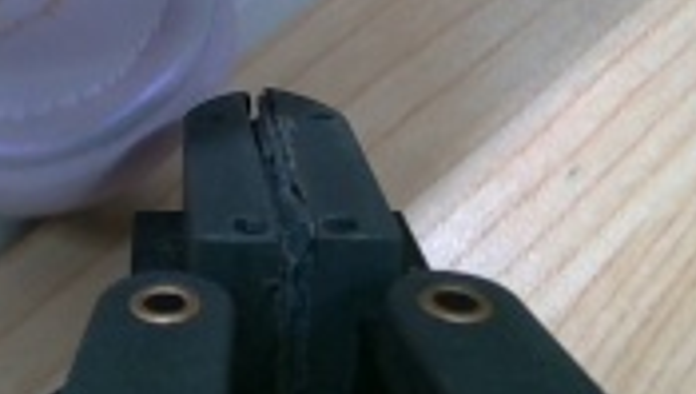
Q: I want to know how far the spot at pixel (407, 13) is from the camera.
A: 5.9 inches
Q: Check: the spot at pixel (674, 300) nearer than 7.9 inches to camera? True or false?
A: True
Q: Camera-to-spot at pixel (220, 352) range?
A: 2.5 inches
